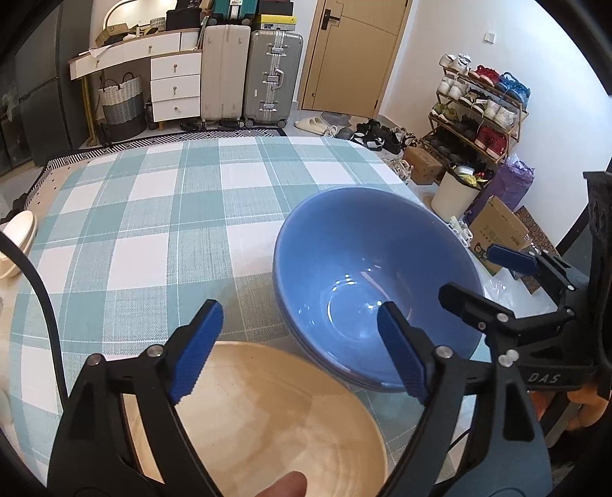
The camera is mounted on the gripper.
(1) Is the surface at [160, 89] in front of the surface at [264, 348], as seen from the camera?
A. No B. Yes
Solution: A
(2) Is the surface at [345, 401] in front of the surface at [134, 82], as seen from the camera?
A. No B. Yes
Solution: B
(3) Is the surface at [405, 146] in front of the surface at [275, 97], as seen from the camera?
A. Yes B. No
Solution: B
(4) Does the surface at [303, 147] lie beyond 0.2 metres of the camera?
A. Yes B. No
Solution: A
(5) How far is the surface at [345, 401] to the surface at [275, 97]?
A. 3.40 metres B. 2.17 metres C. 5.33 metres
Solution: B
